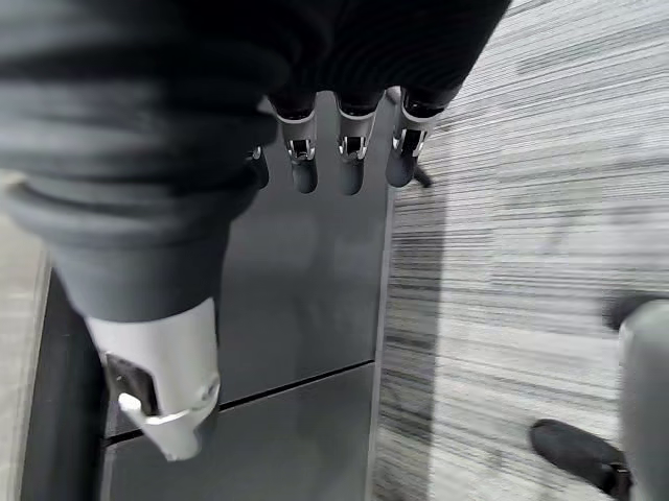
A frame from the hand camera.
3D distance between pixel (480, 256) and pixel (584, 278): 16.0 centimetres.
pixel (204, 181) depth: 6.4 centimetres.
estimated depth of pixel (559, 473): 52.1 centimetres.
depth of pixel (584, 278): 52.8 centimetres.
pixel (329, 378) range from camera: 38.3 centimetres.
pixel (204, 181)–pixel (435, 61) distance: 6.2 centimetres.
